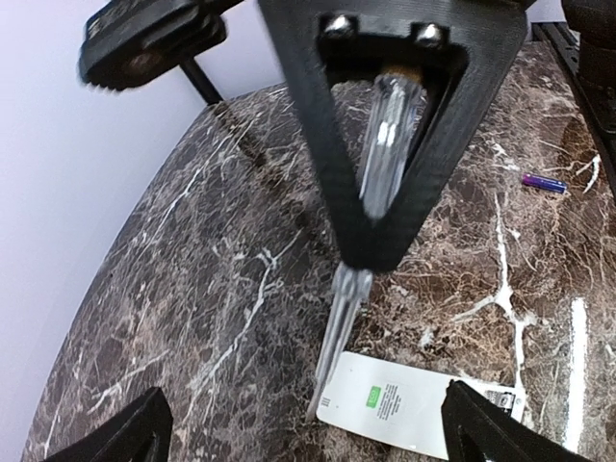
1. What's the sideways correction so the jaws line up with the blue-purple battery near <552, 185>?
0.217 m to the right
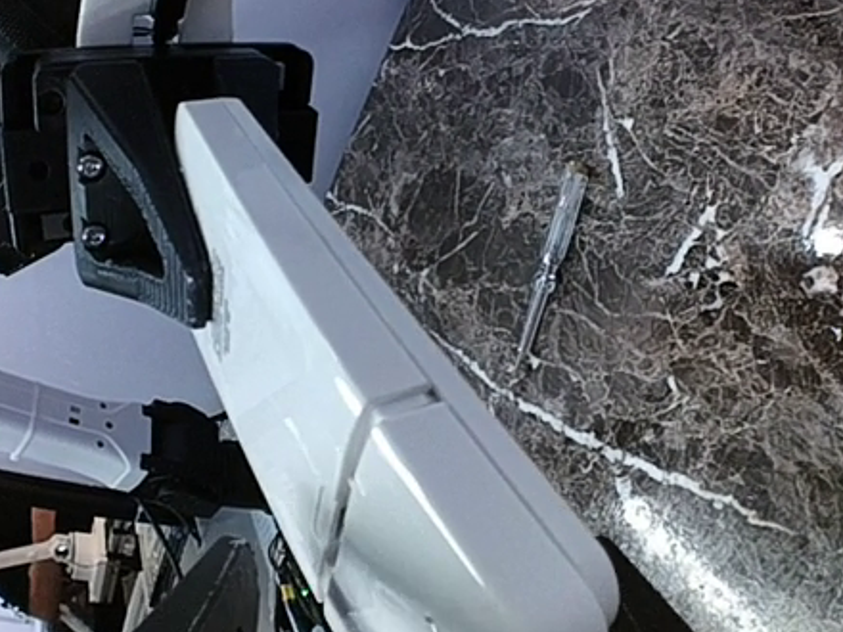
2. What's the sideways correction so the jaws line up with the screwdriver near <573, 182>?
0.086 m to the right
